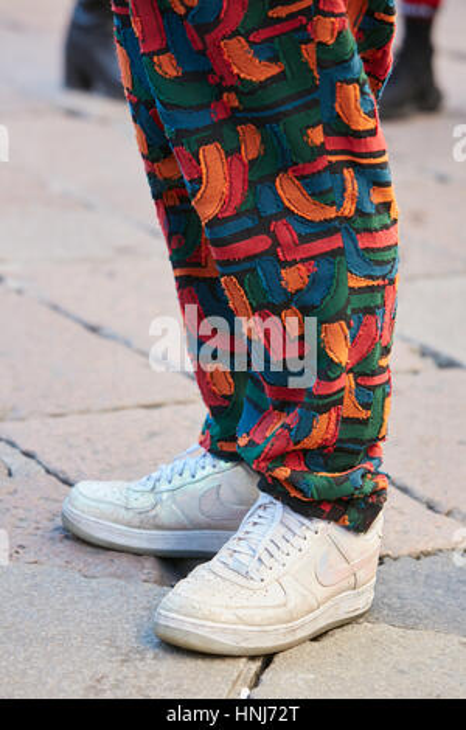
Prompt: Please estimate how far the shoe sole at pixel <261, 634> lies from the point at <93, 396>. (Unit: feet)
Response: 2.8

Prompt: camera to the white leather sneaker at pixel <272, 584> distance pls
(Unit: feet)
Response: 6.8

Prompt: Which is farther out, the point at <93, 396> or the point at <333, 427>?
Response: point at <93, 396>

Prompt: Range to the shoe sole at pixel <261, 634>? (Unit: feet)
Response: 6.7

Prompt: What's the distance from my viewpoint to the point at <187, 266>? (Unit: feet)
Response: 7.2

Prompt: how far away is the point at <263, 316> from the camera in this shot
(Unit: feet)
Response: 6.7

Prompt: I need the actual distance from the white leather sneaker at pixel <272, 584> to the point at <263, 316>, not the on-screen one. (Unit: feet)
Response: 1.0

